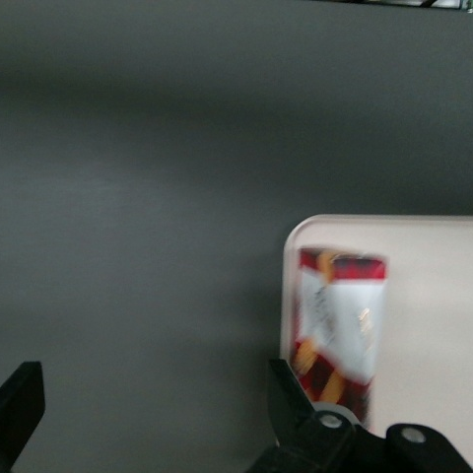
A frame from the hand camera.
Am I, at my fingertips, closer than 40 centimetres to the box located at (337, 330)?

yes

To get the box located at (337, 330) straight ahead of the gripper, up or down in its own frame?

down

